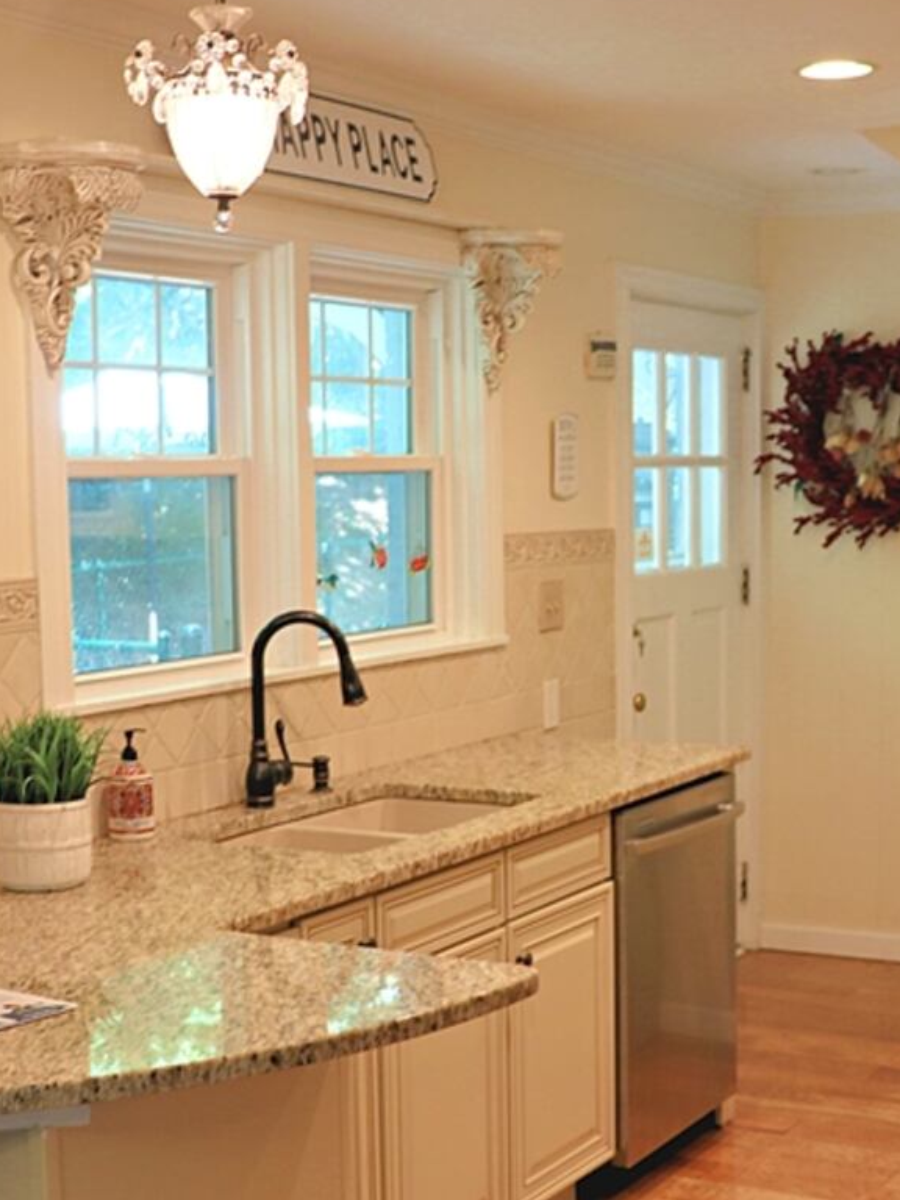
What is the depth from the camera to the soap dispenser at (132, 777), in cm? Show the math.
Edges: (129, 728), (136, 839)
True size parallel to the image plane ≈ 19.2 cm
Size in pixels = √((136 - 129)² + (839 - 728)²) = 111 px
Focal length ≈ 2070 px
Distance = focal length × true size / size in pixels = 2070 × 19.2 / 111 = 358.1 cm
